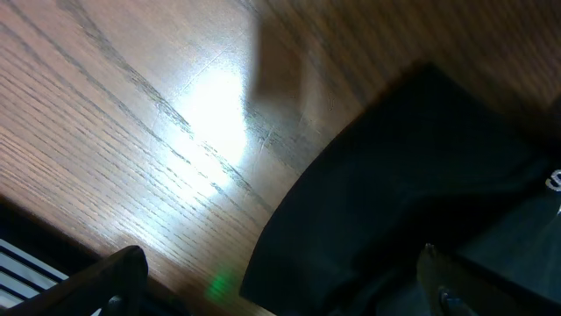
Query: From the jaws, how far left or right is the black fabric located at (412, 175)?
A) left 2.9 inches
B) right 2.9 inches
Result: B) right 2.9 inches
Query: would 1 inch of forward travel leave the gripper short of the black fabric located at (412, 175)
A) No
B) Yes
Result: B) Yes
